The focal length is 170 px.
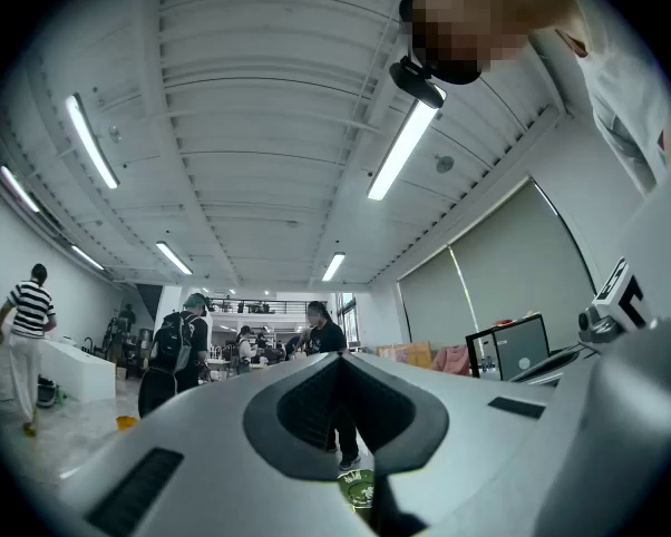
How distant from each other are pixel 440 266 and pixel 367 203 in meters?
1.972

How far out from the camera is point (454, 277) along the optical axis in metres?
2.692

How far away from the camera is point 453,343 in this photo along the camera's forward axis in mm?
2602

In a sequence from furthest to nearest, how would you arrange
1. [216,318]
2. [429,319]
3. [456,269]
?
1. [216,318]
2. [429,319]
3. [456,269]

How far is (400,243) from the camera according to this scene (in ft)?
10.809

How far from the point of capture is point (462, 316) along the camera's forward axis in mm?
2498

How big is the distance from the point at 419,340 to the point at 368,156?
3698mm

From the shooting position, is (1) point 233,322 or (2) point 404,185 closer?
(2) point 404,185

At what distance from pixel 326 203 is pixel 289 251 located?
1.403m

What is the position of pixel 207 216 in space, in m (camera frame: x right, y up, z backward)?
(-1.919, 0.785, -2.135)

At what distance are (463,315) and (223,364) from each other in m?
5.124

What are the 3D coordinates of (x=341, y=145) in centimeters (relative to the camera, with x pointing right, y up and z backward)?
(5.9, 126.1, -150.1)

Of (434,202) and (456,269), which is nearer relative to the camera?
(434,202)

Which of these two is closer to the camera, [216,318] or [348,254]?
[348,254]

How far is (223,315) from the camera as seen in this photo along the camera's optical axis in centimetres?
463.8

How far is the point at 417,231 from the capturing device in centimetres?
295.2

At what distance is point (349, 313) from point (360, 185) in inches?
161.35

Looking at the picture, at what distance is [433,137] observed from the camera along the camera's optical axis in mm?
1379

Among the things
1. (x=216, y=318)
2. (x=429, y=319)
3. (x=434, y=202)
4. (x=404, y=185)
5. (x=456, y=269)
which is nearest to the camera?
(x=404, y=185)

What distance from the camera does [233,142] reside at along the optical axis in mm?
1302

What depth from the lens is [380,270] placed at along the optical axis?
4.419 meters

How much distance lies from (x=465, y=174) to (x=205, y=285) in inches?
225.78

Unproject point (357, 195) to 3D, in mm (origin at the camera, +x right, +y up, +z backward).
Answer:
(287, 975, -2132)
